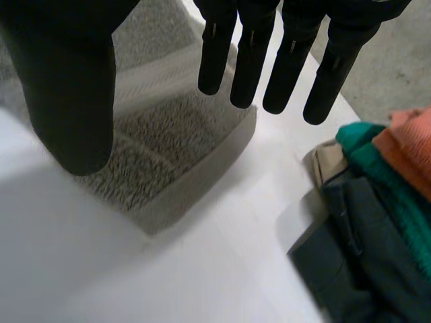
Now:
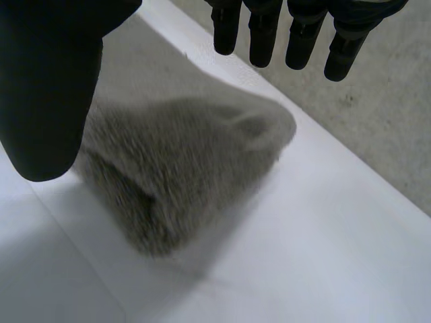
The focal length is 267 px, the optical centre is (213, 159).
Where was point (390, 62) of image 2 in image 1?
out of view
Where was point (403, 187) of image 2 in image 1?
[353, 99]
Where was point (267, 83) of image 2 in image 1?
out of view
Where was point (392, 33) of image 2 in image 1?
out of view
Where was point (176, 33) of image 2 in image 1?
out of view
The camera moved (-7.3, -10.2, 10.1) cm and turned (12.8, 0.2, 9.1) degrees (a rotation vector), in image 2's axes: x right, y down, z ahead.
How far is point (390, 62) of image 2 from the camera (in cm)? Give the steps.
Match in image 1: out of view, so can't triangulate
Depth by eye ≈ 47.8 cm
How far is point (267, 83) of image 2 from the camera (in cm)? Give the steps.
Match in image 1: out of view, so can't triangulate
Depth by eye ≈ 59.2 cm
